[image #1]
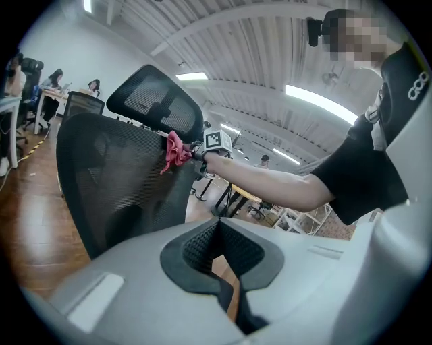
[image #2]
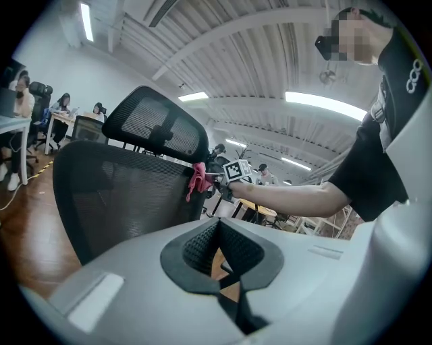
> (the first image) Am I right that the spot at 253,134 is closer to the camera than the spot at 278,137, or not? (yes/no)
no
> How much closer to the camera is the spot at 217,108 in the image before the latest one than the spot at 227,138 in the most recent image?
0.80 m
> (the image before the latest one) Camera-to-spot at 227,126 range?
approx. 4.38 m
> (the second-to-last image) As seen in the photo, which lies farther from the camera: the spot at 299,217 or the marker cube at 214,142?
the spot at 299,217
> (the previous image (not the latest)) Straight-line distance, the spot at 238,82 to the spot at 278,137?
approx. 2.04 m
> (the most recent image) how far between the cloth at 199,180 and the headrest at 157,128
approx. 0.25 m
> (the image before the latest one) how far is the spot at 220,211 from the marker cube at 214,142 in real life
approx. 2.08 m
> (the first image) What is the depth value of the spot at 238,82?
approx. 2.10 m
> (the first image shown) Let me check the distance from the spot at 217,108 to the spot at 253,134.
approx. 2.00 m
